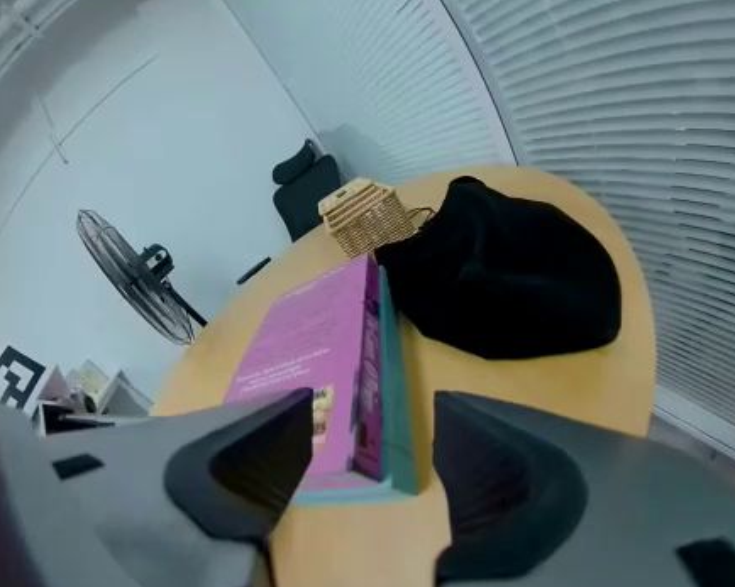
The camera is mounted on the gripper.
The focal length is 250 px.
What distance is the spot at [241, 134] from the camera at?
(a) 48.5 inches
(b) 81.6 inches
Answer: a
Depth of the spot at [481, 159] from the viewer?
(a) 5.3 inches
(b) 19.3 inches
(c) 10.1 inches
Answer: b
How far apart, point to point, are the spot at [566, 400] and the spot at [241, 134]?
(a) 100.9 inches
(b) 228.2 inches
(c) 67.1 inches
(d) 151.7 inches
Answer: c
